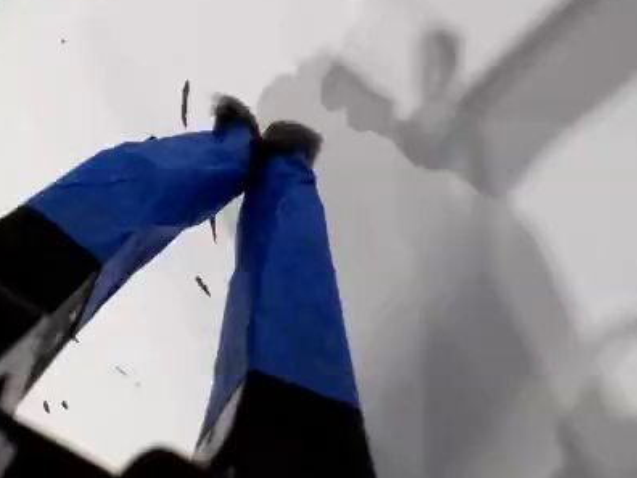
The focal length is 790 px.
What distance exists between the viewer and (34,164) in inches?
8.13

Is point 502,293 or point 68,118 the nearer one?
point 502,293

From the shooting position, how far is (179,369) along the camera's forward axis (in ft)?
0.63

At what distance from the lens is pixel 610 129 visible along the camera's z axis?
13.3 centimetres

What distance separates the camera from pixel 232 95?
167 mm

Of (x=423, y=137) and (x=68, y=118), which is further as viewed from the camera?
(x=68, y=118)

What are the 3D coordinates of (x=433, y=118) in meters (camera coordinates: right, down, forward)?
(0.021, -0.022, 0.147)

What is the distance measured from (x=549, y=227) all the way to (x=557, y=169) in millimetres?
10

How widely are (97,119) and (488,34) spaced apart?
0.321 ft

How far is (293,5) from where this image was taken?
15.5 cm

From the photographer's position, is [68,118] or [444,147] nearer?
[444,147]

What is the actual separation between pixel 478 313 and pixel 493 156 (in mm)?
30

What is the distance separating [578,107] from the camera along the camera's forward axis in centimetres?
13.4

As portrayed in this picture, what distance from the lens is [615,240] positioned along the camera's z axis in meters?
0.14

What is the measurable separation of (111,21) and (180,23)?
0.02m

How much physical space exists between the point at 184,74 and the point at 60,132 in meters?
0.05

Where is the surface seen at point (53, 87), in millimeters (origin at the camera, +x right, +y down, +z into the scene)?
(-67, -39, 195)

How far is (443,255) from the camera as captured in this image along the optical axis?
0.15 meters

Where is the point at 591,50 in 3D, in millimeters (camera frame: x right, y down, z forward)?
(43, -30, 131)

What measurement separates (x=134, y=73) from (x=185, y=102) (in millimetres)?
16

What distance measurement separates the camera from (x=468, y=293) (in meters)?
0.15
